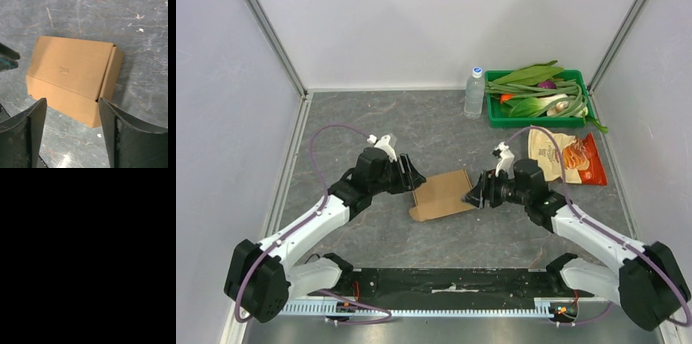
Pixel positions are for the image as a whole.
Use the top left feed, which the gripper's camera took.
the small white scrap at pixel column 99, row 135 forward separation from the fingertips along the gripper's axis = 0.3 inches
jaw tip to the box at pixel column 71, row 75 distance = 3.7 inches
